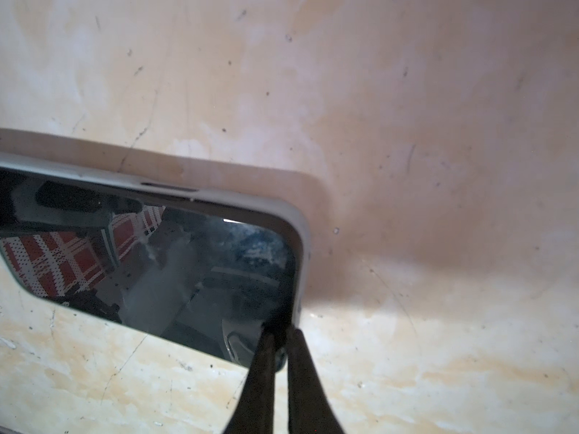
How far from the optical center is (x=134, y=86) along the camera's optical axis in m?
0.077

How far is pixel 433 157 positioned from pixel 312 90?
0.040 meters

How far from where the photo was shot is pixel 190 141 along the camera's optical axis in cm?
8.2

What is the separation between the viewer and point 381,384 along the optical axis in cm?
12.0

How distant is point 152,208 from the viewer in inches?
3.21

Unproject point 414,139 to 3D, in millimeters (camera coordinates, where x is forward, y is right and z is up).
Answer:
(71, 36, 21)

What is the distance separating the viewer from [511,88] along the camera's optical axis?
0.063 metres

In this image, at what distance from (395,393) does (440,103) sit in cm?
12.1

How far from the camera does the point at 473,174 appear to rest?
7.3cm

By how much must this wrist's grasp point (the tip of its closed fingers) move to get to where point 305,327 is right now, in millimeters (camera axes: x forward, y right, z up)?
(17, 12, 1)

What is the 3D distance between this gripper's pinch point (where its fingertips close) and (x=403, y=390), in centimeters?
6.8

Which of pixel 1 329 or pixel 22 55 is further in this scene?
pixel 1 329

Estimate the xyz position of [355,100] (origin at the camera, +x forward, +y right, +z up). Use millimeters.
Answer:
(69, 19, 31)

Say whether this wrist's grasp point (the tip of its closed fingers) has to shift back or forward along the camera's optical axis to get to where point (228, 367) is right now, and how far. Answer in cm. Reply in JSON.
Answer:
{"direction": "forward", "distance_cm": 4.1}

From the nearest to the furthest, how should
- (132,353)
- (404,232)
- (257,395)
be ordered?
(257,395) < (404,232) < (132,353)

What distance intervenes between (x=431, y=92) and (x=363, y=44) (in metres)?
0.022

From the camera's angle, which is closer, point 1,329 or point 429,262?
point 429,262

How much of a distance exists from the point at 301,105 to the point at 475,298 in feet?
0.289

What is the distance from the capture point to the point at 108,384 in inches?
6.77

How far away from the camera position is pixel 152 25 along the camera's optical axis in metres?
0.068

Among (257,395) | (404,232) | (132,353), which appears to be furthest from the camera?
(132,353)

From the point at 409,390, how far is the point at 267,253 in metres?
0.098

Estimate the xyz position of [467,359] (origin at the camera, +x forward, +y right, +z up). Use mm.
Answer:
(104, 73, -55)

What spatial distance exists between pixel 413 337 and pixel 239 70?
0.114 metres

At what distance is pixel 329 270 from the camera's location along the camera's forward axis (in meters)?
0.096

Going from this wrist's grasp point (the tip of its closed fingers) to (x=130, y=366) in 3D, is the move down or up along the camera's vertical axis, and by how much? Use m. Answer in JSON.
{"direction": "down", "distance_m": 0.043}

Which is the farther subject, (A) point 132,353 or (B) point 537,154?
(A) point 132,353
